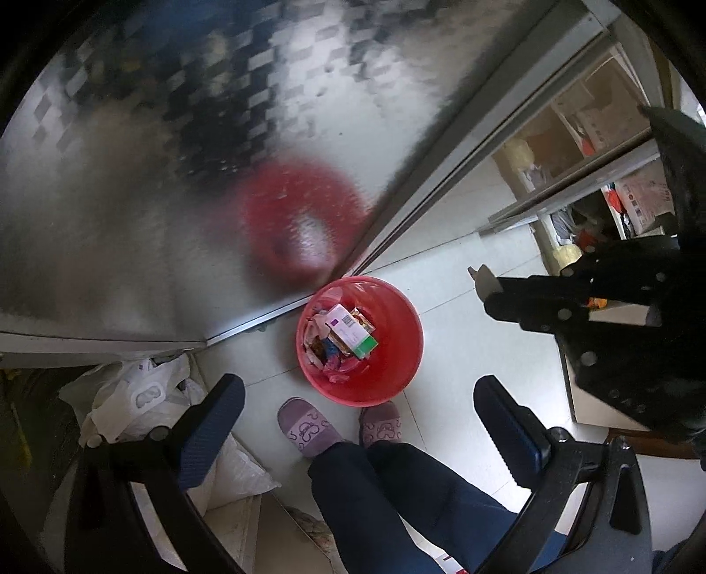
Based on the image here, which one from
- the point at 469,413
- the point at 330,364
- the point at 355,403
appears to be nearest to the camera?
the point at 355,403

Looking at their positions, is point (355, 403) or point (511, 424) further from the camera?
point (355, 403)

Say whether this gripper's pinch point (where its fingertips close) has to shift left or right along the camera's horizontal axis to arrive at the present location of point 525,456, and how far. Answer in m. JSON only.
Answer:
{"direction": "right", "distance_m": 0.054}

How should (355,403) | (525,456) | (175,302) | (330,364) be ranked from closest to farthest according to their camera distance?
1. (525,456)
2. (175,302)
3. (355,403)
4. (330,364)

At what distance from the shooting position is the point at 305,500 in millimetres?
570

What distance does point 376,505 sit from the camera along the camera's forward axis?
0.37 metres

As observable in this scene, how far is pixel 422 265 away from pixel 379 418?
0.42 metres

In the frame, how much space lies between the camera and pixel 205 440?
0.07 metres

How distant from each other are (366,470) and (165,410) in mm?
402

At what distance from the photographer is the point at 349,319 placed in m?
0.54

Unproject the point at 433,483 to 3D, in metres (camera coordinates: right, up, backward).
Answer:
(0.145, -0.347, -0.402)

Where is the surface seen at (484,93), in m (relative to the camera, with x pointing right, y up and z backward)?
(0.060, 0.095, -0.089)

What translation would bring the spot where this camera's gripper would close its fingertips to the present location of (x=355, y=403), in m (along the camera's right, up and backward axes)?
(0.000, -0.142, -0.293)

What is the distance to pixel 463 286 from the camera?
0.76 m

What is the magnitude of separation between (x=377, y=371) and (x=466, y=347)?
13.67 inches

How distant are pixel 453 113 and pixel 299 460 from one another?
0.72 meters

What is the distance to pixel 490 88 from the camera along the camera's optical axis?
0.08 meters

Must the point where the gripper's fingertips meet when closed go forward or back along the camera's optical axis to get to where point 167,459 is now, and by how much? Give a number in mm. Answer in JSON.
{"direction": "back", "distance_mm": 74}

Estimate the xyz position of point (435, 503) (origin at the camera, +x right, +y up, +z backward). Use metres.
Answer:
(0.140, -0.363, -0.359)

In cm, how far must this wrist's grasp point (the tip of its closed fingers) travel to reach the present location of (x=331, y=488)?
43.5

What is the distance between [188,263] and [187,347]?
34.9 centimetres

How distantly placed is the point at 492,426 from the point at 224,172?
0.14 m

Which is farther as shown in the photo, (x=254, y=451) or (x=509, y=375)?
(x=509, y=375)

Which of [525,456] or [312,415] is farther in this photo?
[312,415]

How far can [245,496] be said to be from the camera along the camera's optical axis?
399 millimetres

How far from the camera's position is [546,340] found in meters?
0.84

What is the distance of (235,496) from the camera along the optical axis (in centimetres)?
38.5
